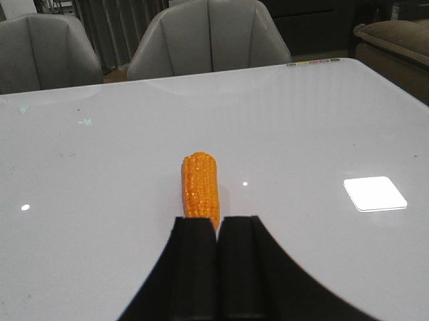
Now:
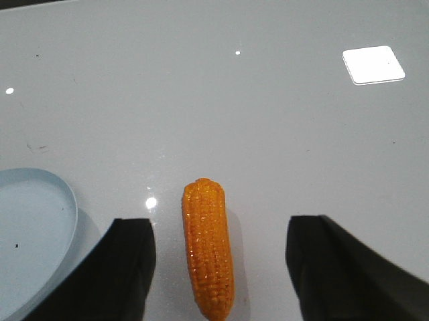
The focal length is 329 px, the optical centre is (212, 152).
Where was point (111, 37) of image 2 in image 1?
[137, 99]
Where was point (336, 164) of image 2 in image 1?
[309, 157]
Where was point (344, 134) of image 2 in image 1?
[316, 141]
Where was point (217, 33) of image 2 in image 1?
[219, 95]
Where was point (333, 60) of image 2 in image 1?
[308, 105]
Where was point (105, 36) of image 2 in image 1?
[133, 99]
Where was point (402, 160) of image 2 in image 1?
[363, 153]
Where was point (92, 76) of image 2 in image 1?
[119, 118]
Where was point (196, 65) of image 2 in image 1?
[201, 110]
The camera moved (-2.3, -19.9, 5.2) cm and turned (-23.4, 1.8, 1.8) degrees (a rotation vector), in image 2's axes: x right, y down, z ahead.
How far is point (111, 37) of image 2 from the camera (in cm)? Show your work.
Same point in image 1: (137, 99)
Lens distortion: small
With the camera's turn undone = (137, 99) rotated by (23.4, -1.8, -1.8) degrees = (108, -56)
Parallax in y = -56 − 37 = -93 px
Pixels from centre = -56 − 152 = -208 px
Depth = (focal length × move down − pixels from centre × move ahead) ÷ parallax = (329 × (-19.9) − (-208) × 5.2) ÷ (-93) = (-6547.1 − (-1081.6)) ÷ (-93) = -5465.5 ÷ (-93) = 58.8 cm
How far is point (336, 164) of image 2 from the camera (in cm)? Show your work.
Same point in image 1: (309, 157)
Lens distortion: small
With the camera's turn undone = (309, 157) rotated by (23.4, -1.8, -1.8) degrees = (303, 13)
Parallax in y = 13 − 164 = -151 px
Pixels from centre = 13 − 152 = -139 px
Depth = (focal length × move down − pixels from centre × move ahead) ÷ parallax = (329 × (-19.9) − (-139) × 5.2) ÷ (-151) = (-6547.1 − (-722.8)) ÷ (-151) = -5824.3 ÷ (-151) = 38.6 cm
